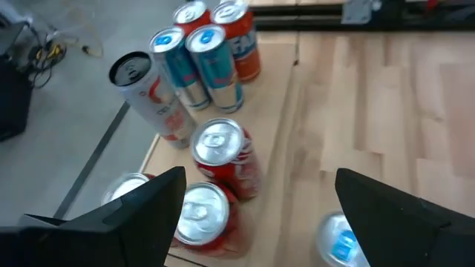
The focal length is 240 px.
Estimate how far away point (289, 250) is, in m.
0.33
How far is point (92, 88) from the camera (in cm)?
195.7
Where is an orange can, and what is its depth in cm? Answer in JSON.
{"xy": [231, 15], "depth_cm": 34.2}
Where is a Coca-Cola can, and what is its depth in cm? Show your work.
Pixel: (225, 158)
Endpoints: (198, 168), (254, 152)
Span in the image = √((254 − 198)² + (168 − 152)²) = 58 px
Physical span ≈ 5.9 cm
Depth = focal length × physical span / span in the image = 240 × 5.9 / 58 = 24.4 cm
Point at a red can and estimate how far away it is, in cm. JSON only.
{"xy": [191, 18], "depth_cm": 36.0}
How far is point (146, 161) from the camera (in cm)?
42.3
